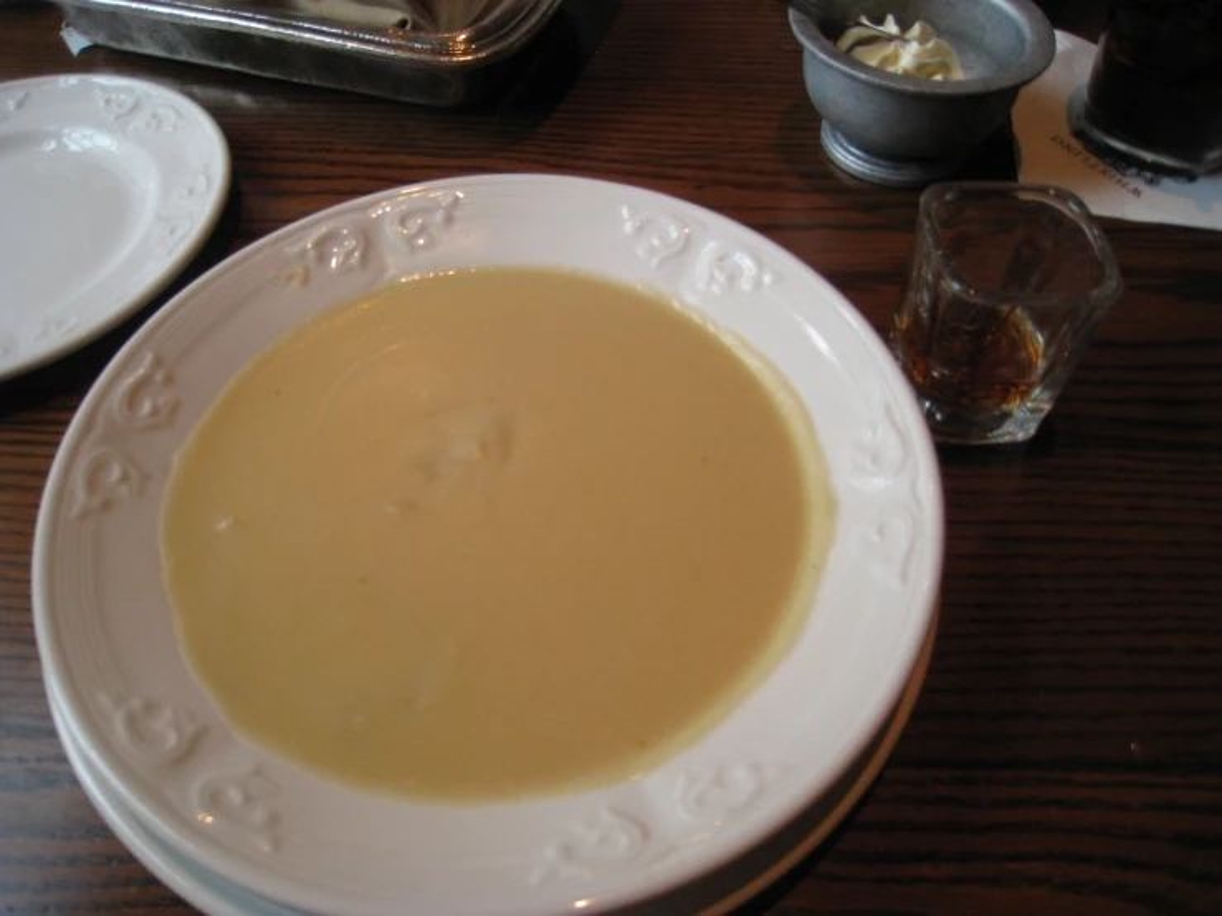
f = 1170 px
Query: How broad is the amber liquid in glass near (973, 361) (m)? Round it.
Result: 0.04 metres.
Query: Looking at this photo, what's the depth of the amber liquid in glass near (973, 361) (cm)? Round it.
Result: 32 centimetres.
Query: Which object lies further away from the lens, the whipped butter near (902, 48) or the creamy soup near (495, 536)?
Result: The whipped butter.
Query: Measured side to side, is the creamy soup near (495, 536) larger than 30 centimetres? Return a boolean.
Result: False
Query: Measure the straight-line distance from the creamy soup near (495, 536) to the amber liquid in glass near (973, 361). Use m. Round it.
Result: 0.14 metres.
